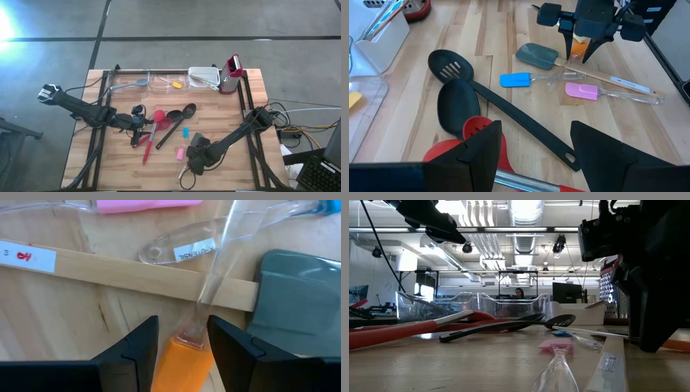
How should the TCP move, along its own three axes, to reach the orange scraper at 184,366? Use centimeters. Answer: 0.2 centimeters to the left; 1.6 centimeters down; 1.9 centimeters back
